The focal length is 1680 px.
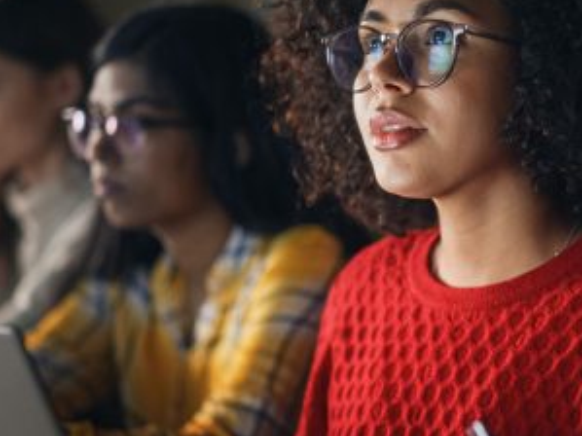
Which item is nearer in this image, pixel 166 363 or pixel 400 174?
pixel 400 174

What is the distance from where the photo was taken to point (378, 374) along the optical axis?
4.78ft

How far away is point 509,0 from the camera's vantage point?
1.40 m

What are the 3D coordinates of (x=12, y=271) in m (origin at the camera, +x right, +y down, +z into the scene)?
(-0.44, 0.09, 2.71)

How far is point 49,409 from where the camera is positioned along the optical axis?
3.09 ft

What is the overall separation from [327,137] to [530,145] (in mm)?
298

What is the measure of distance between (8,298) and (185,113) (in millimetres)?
808

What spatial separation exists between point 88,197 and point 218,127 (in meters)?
0.62

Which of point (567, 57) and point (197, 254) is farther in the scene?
point (197, 254)

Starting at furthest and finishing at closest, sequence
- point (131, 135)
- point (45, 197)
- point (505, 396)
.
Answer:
point (45, 197)
point (131, 135)
point (505, 396)

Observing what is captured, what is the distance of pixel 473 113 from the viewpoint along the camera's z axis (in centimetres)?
139

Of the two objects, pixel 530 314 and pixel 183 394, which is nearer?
pixel 530 314

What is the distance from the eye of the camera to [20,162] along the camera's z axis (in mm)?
2543

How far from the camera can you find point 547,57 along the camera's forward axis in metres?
1.38

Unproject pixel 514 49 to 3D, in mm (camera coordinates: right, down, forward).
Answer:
(188, -142, 1406)

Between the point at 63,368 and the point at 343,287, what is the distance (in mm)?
543

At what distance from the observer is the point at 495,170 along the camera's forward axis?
1.42m

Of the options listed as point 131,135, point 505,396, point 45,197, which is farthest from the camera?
point 45,197

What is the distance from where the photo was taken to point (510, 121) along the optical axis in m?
1.39

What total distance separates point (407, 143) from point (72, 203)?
1.21 meters

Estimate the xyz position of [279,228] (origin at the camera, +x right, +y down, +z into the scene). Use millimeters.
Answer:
(-13, 12, 1920)

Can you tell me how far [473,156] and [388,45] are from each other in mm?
118

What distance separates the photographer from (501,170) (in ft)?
4.67
